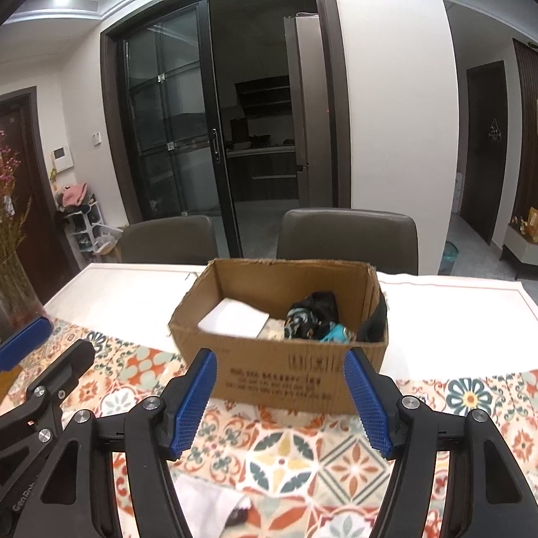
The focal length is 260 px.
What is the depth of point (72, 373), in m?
0.098
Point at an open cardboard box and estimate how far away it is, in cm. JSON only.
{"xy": [284, 373], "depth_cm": 26.5}
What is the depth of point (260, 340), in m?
0.240
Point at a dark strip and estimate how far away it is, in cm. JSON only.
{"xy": [378, 319], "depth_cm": 24.1}
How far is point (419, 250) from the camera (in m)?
1.360
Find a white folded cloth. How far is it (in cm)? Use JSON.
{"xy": [235, 319], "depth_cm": 36.7}
